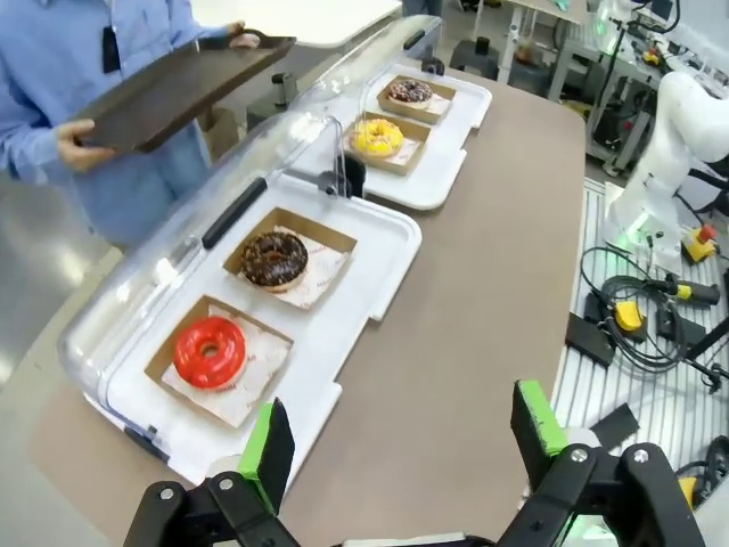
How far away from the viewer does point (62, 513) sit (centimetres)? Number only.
99.3
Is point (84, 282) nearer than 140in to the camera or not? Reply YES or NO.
YES
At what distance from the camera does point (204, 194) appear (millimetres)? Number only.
405
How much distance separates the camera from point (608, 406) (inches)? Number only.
24.2
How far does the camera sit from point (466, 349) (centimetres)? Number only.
51.3
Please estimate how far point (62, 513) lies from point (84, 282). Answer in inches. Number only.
39.9
